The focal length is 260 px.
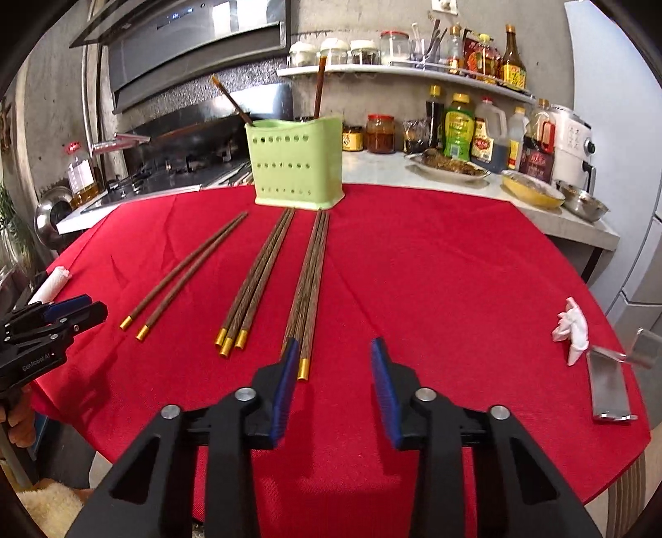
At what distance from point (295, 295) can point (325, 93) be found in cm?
79.6

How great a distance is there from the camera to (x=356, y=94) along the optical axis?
0.673 metres

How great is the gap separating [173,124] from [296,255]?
40.48 inches

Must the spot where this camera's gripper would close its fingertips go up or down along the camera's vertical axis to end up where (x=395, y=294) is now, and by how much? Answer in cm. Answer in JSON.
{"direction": "up", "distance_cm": 2.6}

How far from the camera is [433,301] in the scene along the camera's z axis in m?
0.212

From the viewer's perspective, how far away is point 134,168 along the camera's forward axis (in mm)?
897

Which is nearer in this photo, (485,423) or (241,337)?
(485,423)

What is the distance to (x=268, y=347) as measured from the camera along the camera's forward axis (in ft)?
0.590

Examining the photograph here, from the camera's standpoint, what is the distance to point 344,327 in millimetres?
194

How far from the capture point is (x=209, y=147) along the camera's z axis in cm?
60.8

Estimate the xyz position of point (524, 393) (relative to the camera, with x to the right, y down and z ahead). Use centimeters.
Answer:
(13.9, 8.1, 13.4)

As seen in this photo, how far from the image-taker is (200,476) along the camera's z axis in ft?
0.333

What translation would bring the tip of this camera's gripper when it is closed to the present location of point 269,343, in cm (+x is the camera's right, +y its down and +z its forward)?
(-5.0, 0.9, 5.4)

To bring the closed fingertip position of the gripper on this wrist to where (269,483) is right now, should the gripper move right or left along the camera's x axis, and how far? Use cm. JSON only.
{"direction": "left", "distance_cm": 3.6}

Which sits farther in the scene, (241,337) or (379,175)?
(379,175)

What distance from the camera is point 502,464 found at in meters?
0.042

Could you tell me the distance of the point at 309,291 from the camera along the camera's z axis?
0.222 metres

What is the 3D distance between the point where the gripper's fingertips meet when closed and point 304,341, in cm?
5.4

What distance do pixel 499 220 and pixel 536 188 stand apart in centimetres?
24.1

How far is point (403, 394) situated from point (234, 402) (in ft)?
0.182

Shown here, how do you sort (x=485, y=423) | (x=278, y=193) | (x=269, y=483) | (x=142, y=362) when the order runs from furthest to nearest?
(x=278, y=193), (x=142, y=362), (x=269, y=483), (x=485, y=423)

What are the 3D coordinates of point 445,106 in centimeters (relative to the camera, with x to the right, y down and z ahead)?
(36.2, -57.4, 62.4)

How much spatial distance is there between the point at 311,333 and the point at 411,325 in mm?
78

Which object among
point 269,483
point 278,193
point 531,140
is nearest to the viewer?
point 269,483

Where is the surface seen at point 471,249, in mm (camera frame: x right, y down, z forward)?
(166, -41, 277)

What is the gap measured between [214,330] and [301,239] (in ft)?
0.497

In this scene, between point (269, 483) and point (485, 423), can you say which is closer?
point (485, 423)
